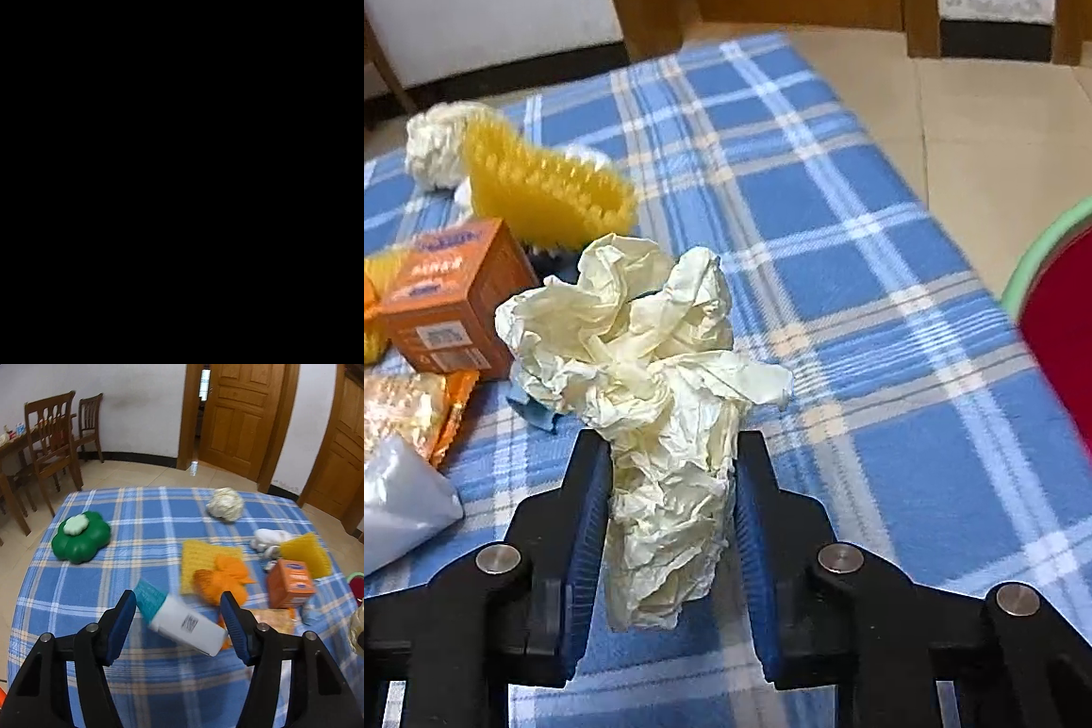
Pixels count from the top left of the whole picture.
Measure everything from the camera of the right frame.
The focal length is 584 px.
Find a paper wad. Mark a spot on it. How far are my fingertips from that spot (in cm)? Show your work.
Where the fingertips would meet: at (680, 456), depth ≈ 12.9 cm
Paper wad: at (661, 398), depth ≈ 10.9 cm
Ahead = object depth - fingertip depth = 10.9 - 12.9 = -2.0 cm
Right of the fingertips ≈ -0.4 cm
Down from the fingertips ≈ -1.7 cm
Total distance = √(ahead² + right² + down²) = √((-2.0)² + (-0.4)² + (-1.7)²) = 2.7 cm
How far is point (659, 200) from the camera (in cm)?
28.0
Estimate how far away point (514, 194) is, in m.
0.21
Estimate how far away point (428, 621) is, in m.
0.06
